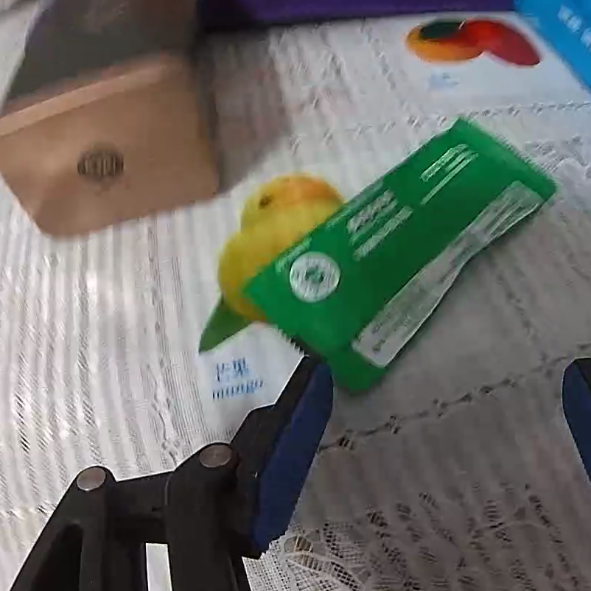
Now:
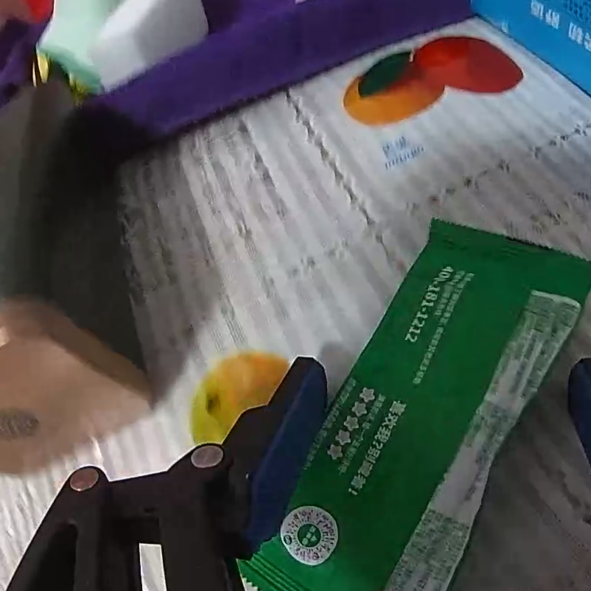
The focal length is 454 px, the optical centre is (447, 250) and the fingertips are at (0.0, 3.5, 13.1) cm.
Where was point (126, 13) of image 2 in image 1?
out of view
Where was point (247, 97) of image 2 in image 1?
[333, 15]
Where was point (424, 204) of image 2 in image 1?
[452, 117]
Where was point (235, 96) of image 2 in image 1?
[324, 11]
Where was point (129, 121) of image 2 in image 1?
[239, 2]
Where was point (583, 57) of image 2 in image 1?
[588, 56]
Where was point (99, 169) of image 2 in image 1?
[202, 31]
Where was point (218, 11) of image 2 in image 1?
out of view
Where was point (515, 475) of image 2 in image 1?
[478, 277]
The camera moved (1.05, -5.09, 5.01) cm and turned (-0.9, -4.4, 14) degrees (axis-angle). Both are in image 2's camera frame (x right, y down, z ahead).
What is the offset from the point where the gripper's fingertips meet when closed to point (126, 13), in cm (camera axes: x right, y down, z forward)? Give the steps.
Match in image 1: out of view, so can't triangulate
Estimated depth ≈ 14.9 cm
Right of the camera ≈ -14.9 cm
Down from the camera ≈ -11.0 cm
Offset = (right, down, depth) − fingertips = (-14.9, -11.0, 14.9) − (0.0, 3.5, 13.1) = (-14.9, -14.5, 1.8) cm
If I closed now, would that point be between the fingertips? no
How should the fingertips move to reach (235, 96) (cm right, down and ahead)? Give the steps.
Match in image 1: (324, 11)
Lens distortion: significant, but it mostly cancels in the depth
Without the rotation = (324, 11) rotated by (0.9, 4.4, -14) degrees = (306, 40)
Disparity in x = 306 − 235 = 71 px
Pixels from centre = 306 − 447 = -141 px
Depth = (focal length × move right − pixels from centre × move ahead) ÷ disparity = (454 × 1.05 − (-141) × 5.01) ÷ 71 = (476.7 − (-706.41)) ÷ 71 = 1183.11 ÷ 71 = 16.7 cm
Right of the camera ≈ -8.9 cm
Down from the camera ≈ -6.4 cm
Offset = (right, down, depth) − fingertips = (-8.9, -6.4, 16.7) − (0.0, 3.5, 13.1) = (-8.9, -9.9, 3.6) cm
If I closed now, would that point be between the fingertips? no
